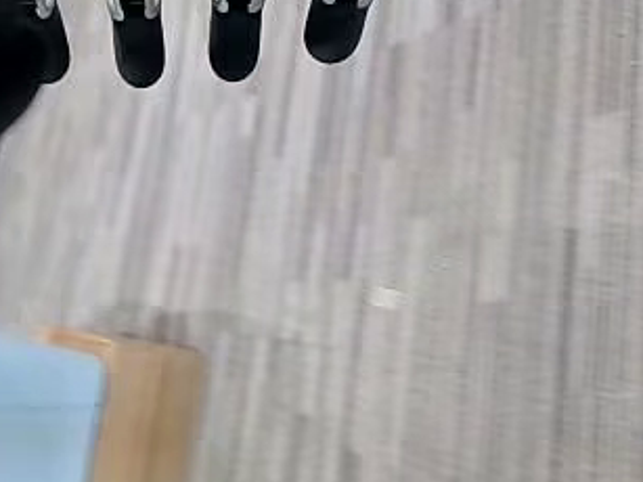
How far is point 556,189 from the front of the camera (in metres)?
0.662

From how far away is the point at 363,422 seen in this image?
0.779 meters

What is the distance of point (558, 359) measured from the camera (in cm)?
64.2

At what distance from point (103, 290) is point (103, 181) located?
23.8 cm

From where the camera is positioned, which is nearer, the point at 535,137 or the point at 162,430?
the point at 535,137

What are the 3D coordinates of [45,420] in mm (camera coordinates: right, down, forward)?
(-363, 237, 851)

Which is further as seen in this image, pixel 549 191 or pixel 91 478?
pixel 91 478

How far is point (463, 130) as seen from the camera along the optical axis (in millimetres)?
737

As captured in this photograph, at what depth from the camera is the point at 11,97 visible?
0.057m

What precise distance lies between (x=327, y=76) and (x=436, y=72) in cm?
17.8

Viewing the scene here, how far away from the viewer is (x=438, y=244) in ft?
2.431

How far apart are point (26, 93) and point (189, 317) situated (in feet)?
3.287

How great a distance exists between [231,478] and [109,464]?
0.552 feet

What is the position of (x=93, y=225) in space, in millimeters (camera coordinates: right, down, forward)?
(-476, -29, 1332)

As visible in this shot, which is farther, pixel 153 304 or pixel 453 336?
pixel 153 304

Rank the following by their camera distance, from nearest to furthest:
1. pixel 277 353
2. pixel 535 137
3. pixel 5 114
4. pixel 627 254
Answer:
pixel 5 114
pixel 627 254
pixel 535 137
pixel 277 353

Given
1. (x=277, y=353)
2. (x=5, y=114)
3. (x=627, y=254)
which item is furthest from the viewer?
(x=277, y=353)

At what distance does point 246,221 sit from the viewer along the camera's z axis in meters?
0.976

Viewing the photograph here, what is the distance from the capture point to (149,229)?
116.7 cm

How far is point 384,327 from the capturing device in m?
0.774

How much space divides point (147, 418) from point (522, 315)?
54.0 centimetres

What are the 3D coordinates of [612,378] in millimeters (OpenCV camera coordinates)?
(231, 108, 611)

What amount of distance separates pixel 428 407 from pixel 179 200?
1.867 ft
